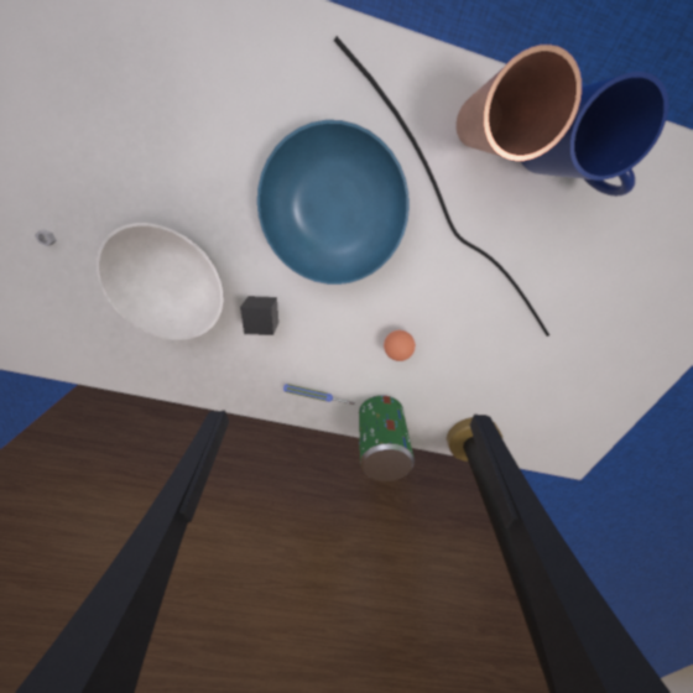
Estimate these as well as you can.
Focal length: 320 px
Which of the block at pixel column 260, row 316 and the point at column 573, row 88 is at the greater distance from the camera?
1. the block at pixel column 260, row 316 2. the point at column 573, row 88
1

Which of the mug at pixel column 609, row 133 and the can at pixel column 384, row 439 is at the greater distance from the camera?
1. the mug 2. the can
2

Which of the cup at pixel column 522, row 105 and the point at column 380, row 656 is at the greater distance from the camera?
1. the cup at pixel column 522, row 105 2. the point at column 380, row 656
2

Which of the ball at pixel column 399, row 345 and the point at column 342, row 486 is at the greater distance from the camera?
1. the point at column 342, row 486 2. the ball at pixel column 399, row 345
1

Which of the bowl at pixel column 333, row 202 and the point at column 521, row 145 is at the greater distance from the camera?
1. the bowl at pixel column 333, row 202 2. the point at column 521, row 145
1

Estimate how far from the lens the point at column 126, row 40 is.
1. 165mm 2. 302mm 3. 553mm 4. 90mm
2

